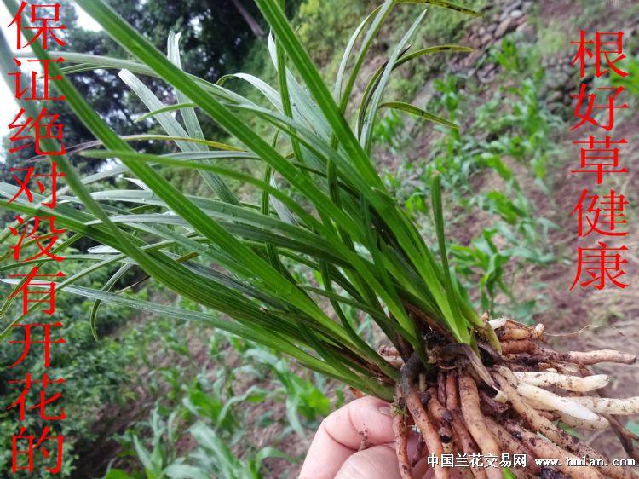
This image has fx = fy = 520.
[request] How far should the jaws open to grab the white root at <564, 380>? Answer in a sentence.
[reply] Edge to edge, the white root at <564, 380> spans 6mm.
